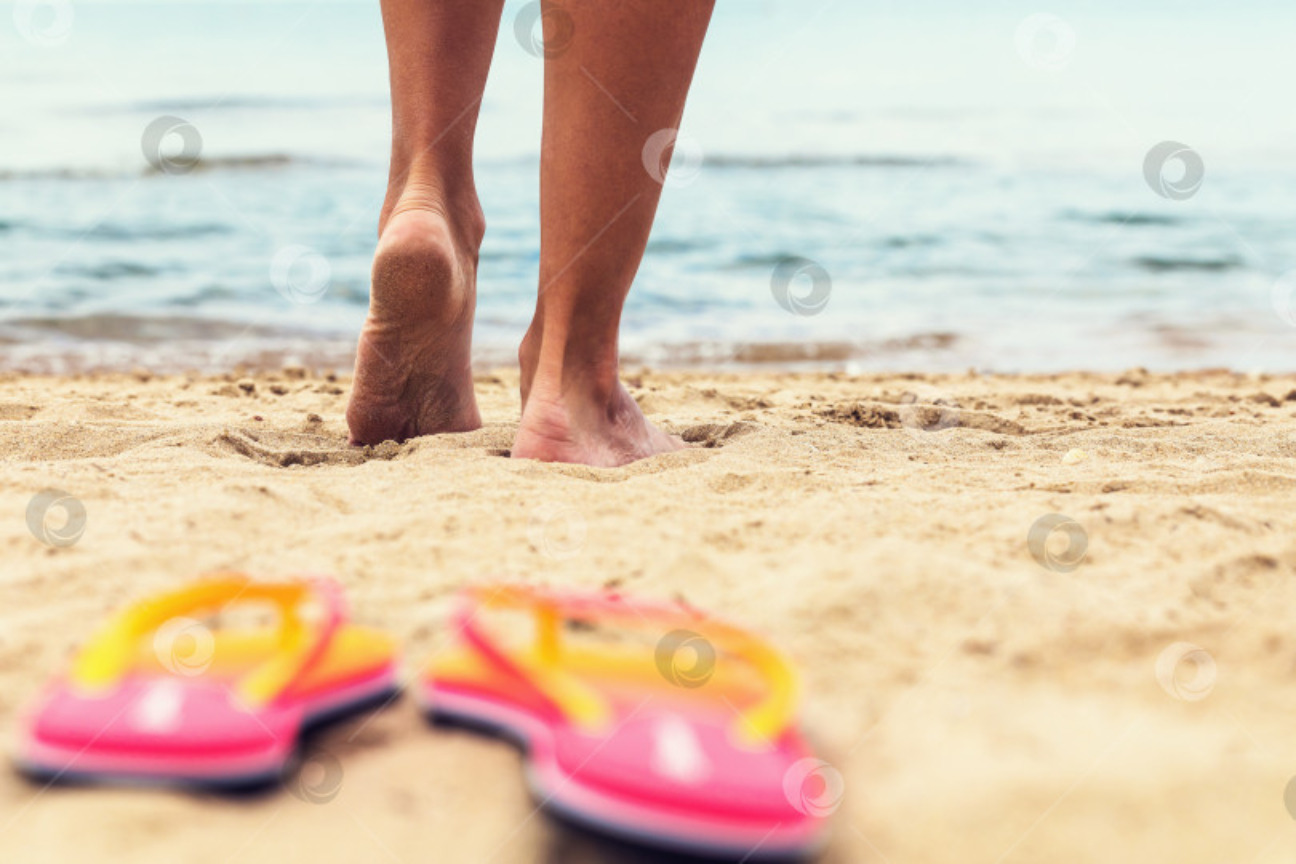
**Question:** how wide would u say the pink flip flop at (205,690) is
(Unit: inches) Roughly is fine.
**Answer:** 4 in

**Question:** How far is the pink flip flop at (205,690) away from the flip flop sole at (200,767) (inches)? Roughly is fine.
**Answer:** 2 in

